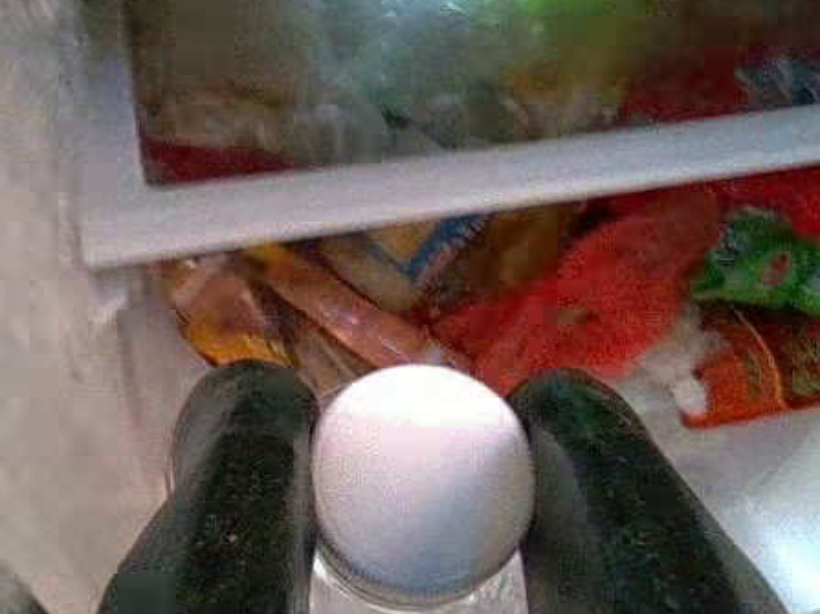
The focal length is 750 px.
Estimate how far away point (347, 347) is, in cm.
47.2
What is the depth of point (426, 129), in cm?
47.0
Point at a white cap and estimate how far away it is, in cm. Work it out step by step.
Pixel: (422, 459)
Edge pixels: (422, 365), (422, 602)
Span in the image = 602 - 365 = 237 px
Actual span ~ 2.8 cm
Depth = focal length * actual span / span in the image = 750 * 2.8 / 237 = 8.9 cm
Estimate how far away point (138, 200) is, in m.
0.314
